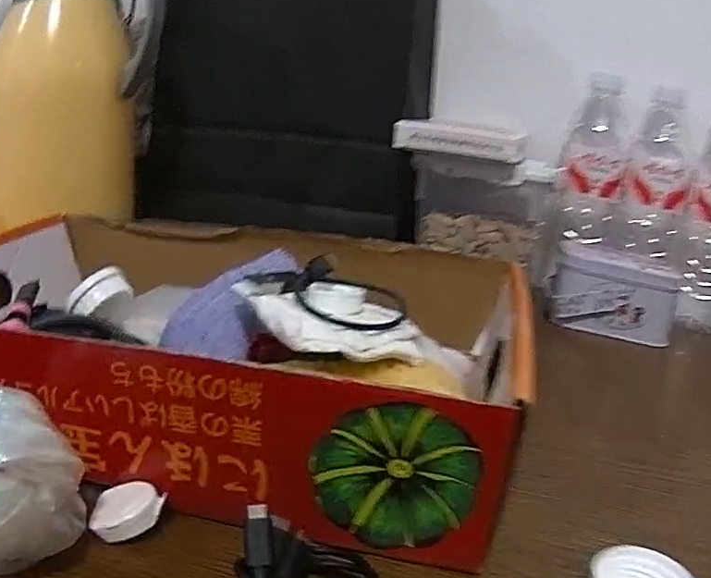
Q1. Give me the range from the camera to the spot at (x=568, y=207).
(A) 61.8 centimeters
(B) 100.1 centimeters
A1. A

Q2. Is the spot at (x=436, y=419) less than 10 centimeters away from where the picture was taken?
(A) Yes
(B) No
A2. B

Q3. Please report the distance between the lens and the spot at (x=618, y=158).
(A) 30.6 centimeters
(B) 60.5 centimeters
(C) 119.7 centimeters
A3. B

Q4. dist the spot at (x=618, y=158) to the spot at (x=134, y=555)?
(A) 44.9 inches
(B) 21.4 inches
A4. B

